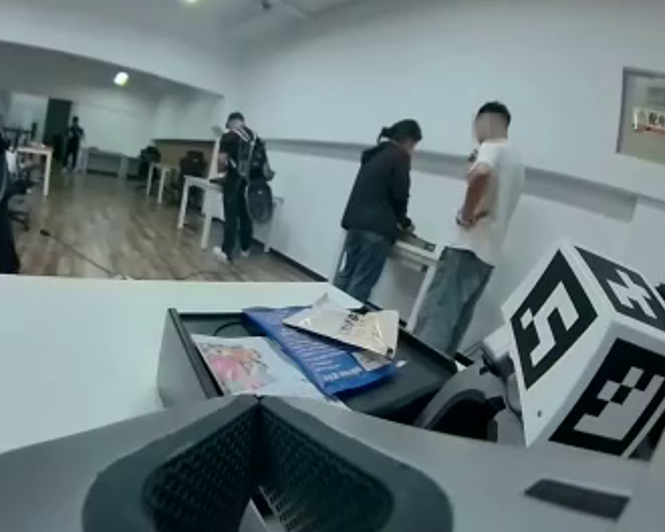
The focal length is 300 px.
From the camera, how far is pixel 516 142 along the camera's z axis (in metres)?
2.04

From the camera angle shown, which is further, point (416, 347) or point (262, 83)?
point (262, 83)

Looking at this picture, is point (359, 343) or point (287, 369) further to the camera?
point (359, 343)

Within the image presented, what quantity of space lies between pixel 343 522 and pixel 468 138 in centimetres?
266.1

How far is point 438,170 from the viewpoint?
2.47 metres

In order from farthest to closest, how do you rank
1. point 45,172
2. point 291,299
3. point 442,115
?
point 45,172, point 442,115, point 291,299

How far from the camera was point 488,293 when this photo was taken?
2.23 meters

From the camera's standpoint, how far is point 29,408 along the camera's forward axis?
0.15 meters

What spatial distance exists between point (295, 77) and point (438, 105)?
1.93m

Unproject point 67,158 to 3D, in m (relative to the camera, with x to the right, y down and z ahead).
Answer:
(-4.423, -1.859, 3.741)

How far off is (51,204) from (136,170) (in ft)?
7.28

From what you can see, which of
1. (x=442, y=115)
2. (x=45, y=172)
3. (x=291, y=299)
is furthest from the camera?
(x=45, y=172)

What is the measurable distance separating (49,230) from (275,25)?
3.88 metres

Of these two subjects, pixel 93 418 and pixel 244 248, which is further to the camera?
pixel 244 248

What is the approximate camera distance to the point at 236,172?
287.2cm

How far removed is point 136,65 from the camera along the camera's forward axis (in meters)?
3.09

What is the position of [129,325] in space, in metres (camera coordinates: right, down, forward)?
(-0.234, 0.075, 0.305)

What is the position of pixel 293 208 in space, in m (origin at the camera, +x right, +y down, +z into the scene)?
(-0.448, -0.679, 3.539)

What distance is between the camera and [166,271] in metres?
2.29

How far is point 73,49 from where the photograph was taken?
7.916ft

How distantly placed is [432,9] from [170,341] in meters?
3.31

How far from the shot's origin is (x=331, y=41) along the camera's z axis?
300.8 cm

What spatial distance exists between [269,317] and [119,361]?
6.26 inches
